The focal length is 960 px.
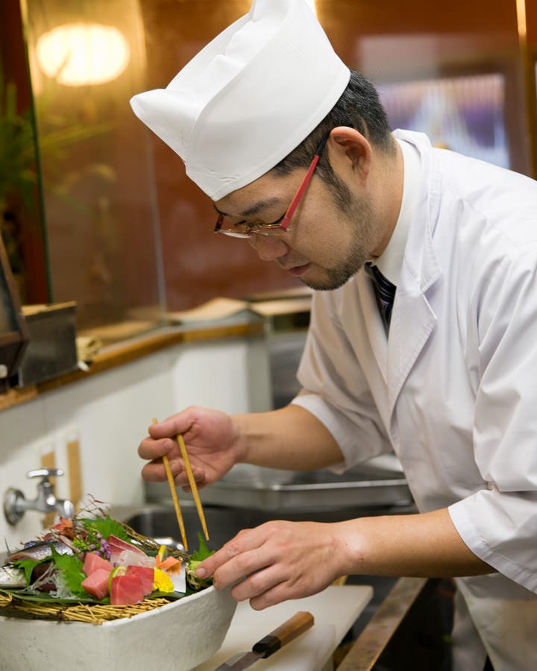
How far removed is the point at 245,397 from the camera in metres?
2.82

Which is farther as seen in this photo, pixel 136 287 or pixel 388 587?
pixel 136 287

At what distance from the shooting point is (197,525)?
2.31 m

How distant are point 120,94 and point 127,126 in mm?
88

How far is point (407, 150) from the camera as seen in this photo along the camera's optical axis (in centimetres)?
160

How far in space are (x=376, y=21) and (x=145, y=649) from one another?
1957 mm

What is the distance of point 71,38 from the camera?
2297mm

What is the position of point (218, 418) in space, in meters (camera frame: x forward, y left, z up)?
(1.68, 0.09, -0.15)

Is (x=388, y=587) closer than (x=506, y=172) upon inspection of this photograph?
No

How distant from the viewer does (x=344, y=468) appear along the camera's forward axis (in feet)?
6.20

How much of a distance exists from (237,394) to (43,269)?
0.67 metres

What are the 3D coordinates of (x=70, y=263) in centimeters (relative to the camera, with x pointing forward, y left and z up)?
(227, 47, 17)

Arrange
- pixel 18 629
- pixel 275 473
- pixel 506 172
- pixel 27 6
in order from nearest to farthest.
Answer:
1. pixel 18 629
2. pixel 506 172
3. pixel 27 6
4. pixel 275 473

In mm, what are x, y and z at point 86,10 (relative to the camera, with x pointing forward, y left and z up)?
(2379, 452, 808)

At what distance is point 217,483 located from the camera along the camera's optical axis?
7.84 ft

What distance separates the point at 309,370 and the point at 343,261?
0.49m

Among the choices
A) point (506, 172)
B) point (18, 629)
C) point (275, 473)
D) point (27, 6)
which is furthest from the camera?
point (275, 473)

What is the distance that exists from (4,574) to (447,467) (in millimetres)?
716

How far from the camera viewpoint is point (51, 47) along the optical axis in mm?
2211

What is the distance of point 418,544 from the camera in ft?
4.43

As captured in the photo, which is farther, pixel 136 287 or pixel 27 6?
pixel 136 287

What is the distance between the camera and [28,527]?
182cm

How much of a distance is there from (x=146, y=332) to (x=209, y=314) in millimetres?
221
